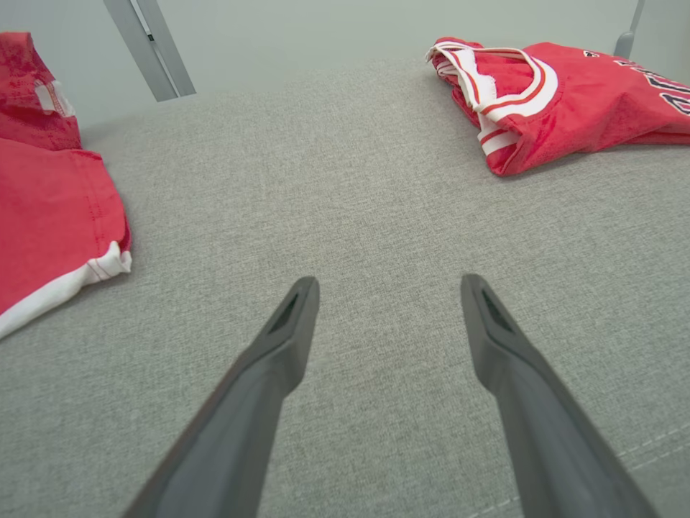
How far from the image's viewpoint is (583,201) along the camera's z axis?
20.2 cm

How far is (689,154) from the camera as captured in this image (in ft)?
0.73

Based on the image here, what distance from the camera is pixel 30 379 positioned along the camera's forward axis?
0.581 ft

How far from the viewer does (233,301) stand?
0.19 metres

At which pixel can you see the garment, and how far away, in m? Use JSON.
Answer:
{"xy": [1, 216], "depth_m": 0.215}

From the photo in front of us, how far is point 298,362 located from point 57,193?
0.25 m

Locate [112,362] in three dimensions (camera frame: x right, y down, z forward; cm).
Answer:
(-11.1, 5.0, 17.6)

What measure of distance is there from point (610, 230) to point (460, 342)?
11.3 centimetres

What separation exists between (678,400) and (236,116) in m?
0.36

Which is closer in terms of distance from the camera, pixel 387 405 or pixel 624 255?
pixel 387 405

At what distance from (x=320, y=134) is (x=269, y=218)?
0.10 meters

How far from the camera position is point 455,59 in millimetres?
271

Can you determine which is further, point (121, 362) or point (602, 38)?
point (602, 38)

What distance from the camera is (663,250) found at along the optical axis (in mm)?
176

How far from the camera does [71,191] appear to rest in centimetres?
25.1

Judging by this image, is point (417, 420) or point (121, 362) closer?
point (417, 420)

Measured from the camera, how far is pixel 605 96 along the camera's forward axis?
21.8 cm

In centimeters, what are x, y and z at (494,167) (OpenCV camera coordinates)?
(9.7, -6.0, 22.3)
